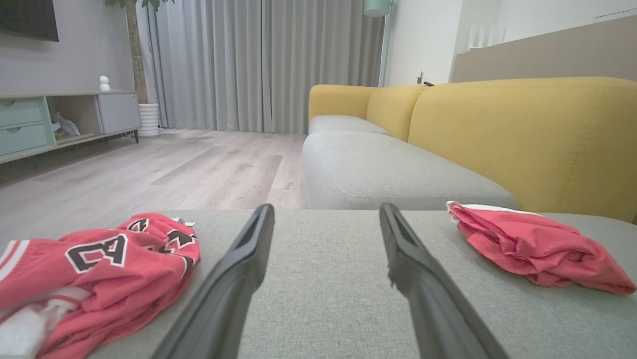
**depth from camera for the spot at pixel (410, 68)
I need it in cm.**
Around 253.5 centimetres.

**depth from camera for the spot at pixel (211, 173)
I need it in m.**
1.873 metres.

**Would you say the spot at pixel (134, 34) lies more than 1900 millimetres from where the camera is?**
yes

